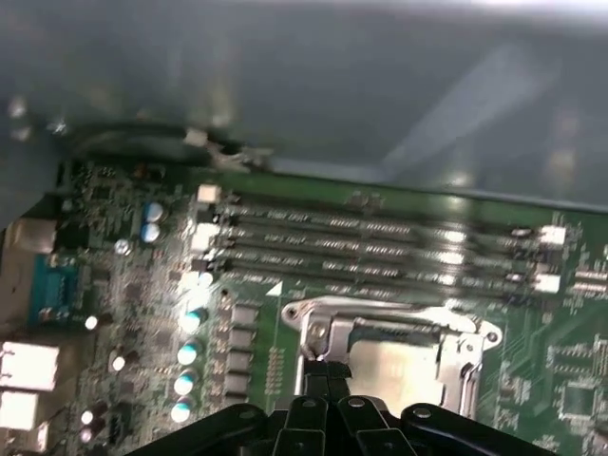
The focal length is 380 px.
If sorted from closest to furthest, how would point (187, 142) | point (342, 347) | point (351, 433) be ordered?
point (351, 433)
point (187, 142)
point (342, 347)

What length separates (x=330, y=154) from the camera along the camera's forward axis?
0.143 metres

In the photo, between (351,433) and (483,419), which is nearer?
(351,433)

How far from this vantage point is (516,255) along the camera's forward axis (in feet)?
0.569

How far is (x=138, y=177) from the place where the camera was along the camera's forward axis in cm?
17.8

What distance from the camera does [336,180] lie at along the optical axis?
17.6 centimetres

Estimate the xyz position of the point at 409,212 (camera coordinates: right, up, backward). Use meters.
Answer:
(0.050, 0.010, -0.176)

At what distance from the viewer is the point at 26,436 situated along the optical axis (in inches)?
6.37

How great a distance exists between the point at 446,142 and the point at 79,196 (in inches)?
6.42

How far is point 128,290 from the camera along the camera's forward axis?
177 millimetres

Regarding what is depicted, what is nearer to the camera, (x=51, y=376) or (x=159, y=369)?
(x=51, y=376)

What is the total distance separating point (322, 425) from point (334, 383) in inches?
1.51

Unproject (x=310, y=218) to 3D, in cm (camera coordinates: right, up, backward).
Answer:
(0.3, 0.6, -17.6)

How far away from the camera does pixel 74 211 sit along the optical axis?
175mm

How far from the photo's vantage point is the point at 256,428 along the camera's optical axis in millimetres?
103

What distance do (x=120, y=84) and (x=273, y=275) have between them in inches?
4.22

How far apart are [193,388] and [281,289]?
0.061 m

